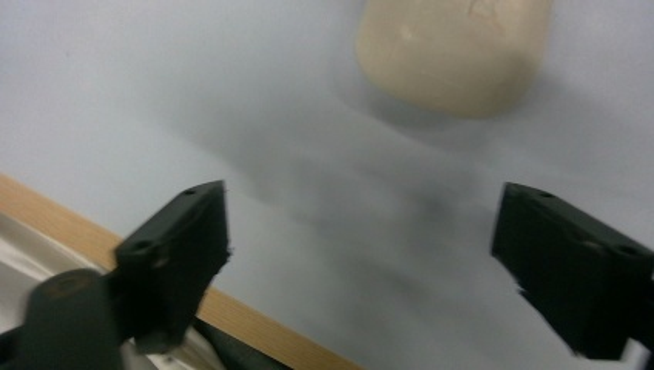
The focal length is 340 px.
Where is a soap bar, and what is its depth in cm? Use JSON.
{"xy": [454, 50], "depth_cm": 8.4}
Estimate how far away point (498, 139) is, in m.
0.117
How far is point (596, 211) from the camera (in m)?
0.118
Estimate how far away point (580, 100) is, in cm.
11.2
